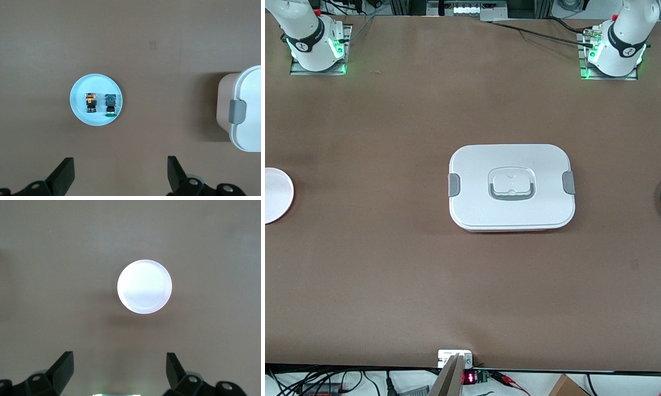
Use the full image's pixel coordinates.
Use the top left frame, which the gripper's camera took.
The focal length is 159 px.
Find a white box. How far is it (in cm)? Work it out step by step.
Pixel: (249, 110)
Edge pixels: (238, 72), (238, 148)
Size in the image = 148 - 72 = 76 px
Real size ≈ 21.0 cm
Depth = focal length × real size / size in the image = 159 × 21.0 / 76 = 43.9 cm
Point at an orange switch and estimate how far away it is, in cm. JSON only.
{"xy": [90, 102], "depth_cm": 53.3}
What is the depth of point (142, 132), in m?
0.59
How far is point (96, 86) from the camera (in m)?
0.56
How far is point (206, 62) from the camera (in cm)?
53.7
